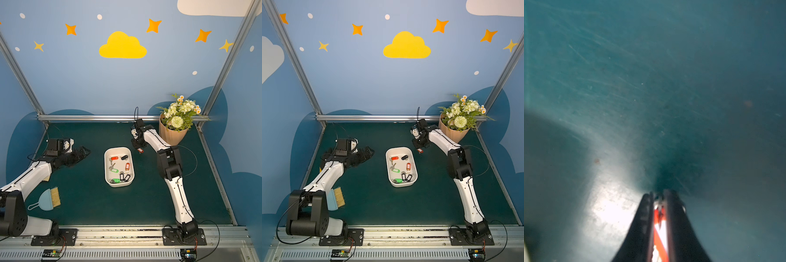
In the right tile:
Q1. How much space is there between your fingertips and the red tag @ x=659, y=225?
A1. Approximately 0.008 metres.

